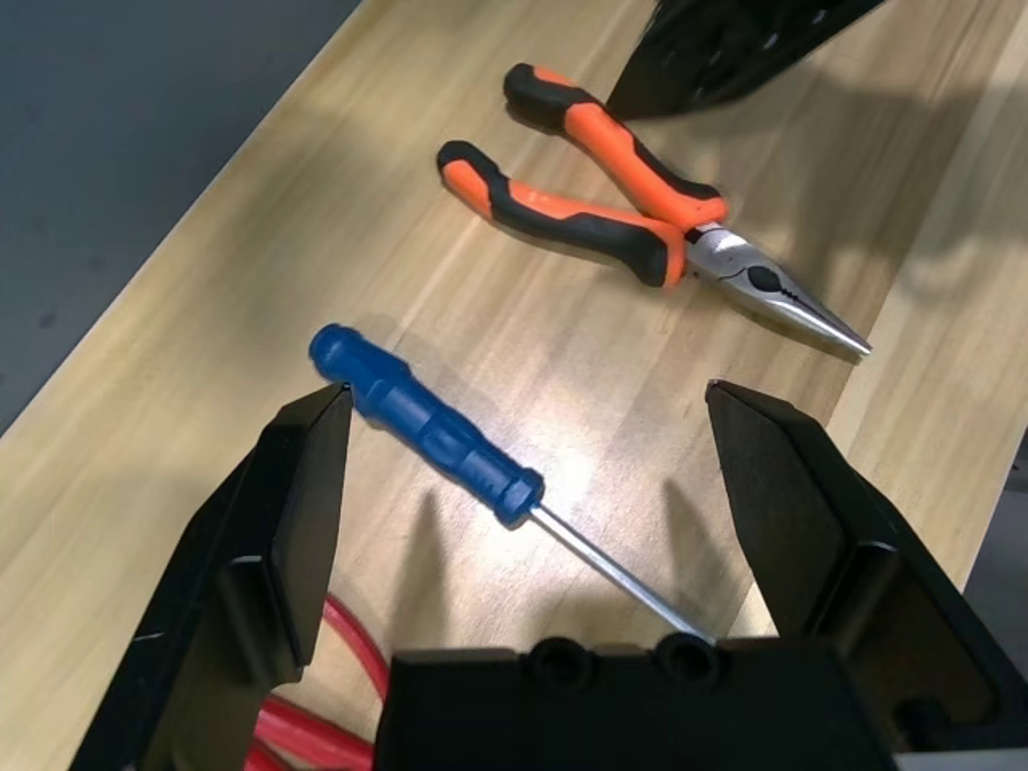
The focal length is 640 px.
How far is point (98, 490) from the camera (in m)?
0.209
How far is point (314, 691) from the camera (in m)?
0.187
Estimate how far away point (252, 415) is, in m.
0.214
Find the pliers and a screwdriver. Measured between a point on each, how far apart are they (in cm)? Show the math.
Pliers: pixel (691, 209), depth ≈ 21.7 cm
Screwdriver: pixel (391, 397), depth ≈ 19.5 cm
Difference in the image plane ≈ 11.8 cm
Depth difference = 21.7 - 19.5 = 2.2 cm
Distance = √(difference in the image plane² + depth difference²) = √(11.8² + 2.2²) = 12.0 cm
